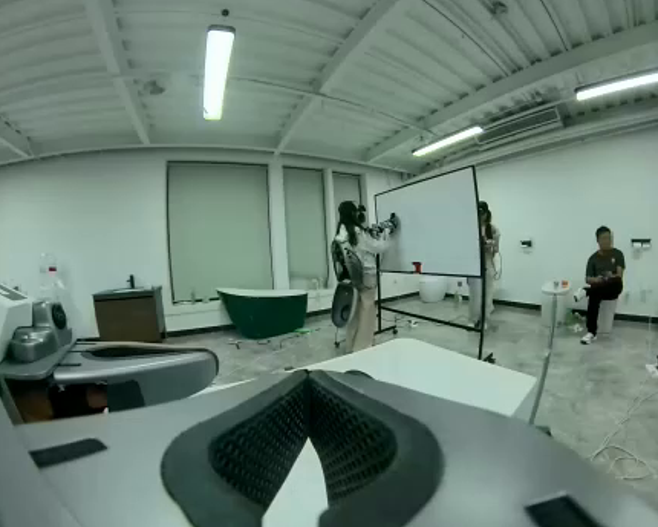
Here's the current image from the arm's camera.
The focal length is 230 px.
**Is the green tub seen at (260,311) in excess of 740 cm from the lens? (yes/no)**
no

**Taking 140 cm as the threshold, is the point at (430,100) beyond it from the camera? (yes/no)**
yes

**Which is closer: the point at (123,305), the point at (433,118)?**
point at (123,305)

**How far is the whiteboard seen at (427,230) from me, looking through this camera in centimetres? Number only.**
245

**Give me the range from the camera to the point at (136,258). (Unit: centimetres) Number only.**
308

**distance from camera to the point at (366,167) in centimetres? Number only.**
523

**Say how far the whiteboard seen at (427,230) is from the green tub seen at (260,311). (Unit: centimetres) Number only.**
252

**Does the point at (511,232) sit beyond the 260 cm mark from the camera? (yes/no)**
yes

